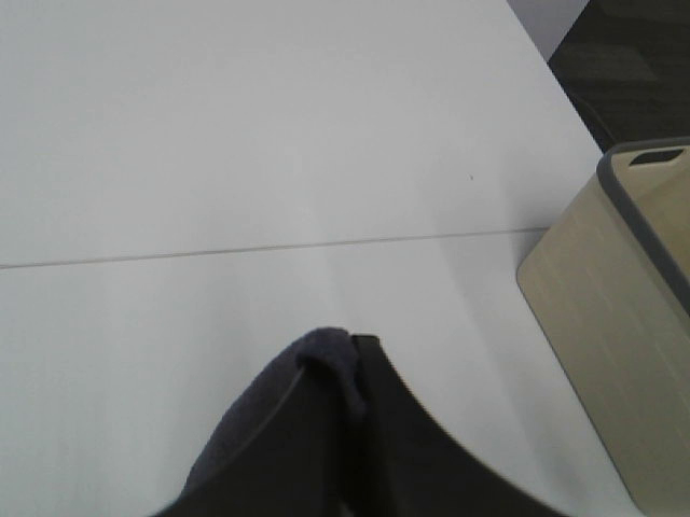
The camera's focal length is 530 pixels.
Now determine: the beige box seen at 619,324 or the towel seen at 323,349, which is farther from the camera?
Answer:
In terms of distance to the camera, between the beige box seen at 619,324 and the towel seen at 323,349 the larger belongs to the beige box.
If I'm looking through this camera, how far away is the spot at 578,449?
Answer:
The spot at 578,449 sits 582 millimeters from the camera.
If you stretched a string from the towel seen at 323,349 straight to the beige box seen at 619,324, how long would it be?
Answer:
The segment joining the towel seen at 323,349 and the beige box seen at 619,324 has a length of 524 millimeters.
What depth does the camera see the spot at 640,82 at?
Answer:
The spot at 640,82 is at a depth of 2467 millimeters.
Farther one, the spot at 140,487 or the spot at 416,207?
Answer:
Given the spot at 140,487 and the spot at 416,207, the farther one from the lens is the spot at 416,207.
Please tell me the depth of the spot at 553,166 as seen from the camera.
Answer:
Along the camera's viewing axis, the spot at 553,166 is 840 millimeters out.
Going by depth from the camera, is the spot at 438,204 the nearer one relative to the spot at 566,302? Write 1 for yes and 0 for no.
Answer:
0
